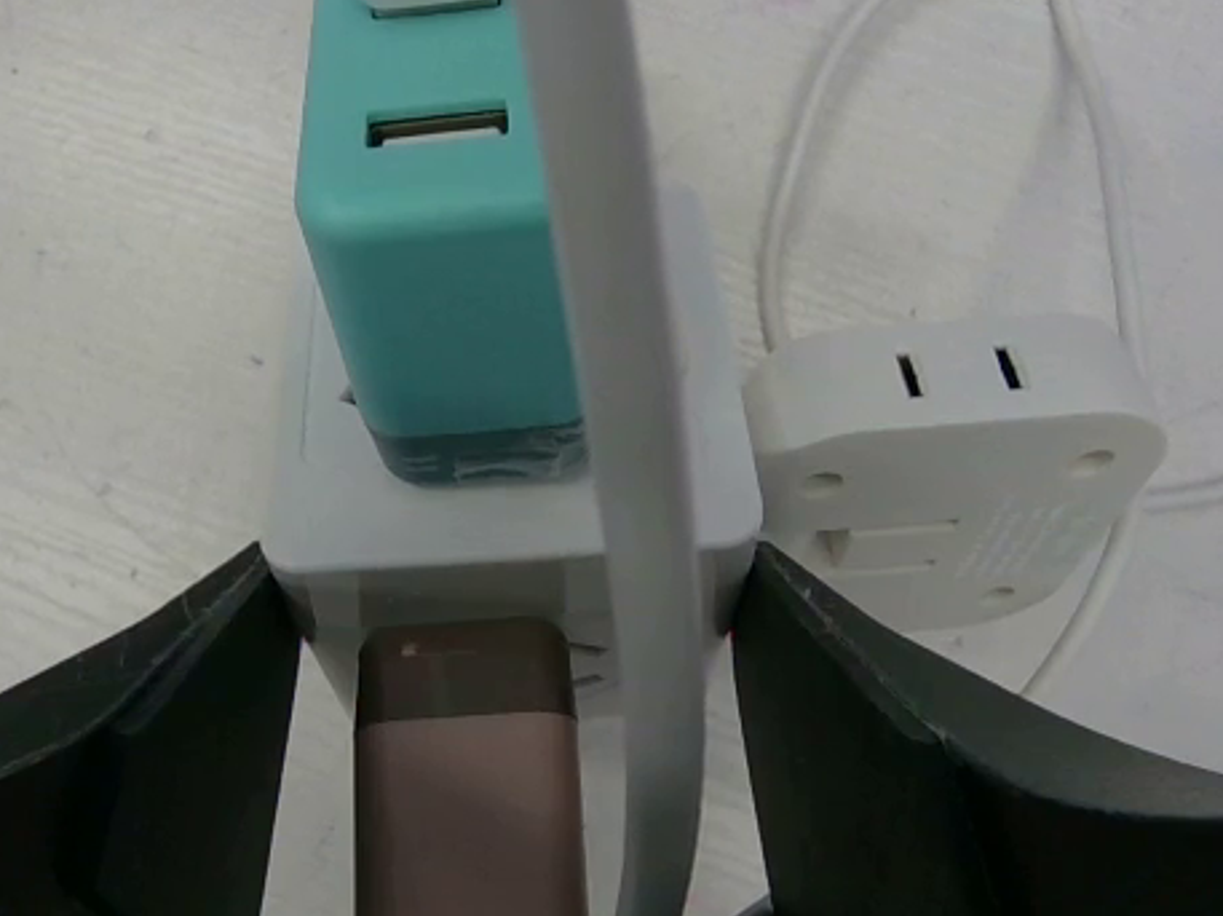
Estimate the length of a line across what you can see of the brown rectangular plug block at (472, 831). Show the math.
Actual size ≈ 2.6 cm
Edge pixels: (356, 837), (581, 826)
Size in the image = √((581 − 356)² + (837 − 826)²) = 225 px
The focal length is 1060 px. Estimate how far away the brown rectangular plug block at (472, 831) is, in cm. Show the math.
Depth = focal length × actual size ÷ size in the image = 1060 × 2.6 ÷ 225 = 12.2 cm
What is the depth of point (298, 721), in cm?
22.2
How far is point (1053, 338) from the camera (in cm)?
13.9
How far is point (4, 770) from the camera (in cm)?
7.0
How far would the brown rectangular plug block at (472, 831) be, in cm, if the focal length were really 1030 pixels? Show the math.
Depth = focal length × actual size ÷ size in the image = 1030 × 2.6 ÷ 225 = 11.9 cm
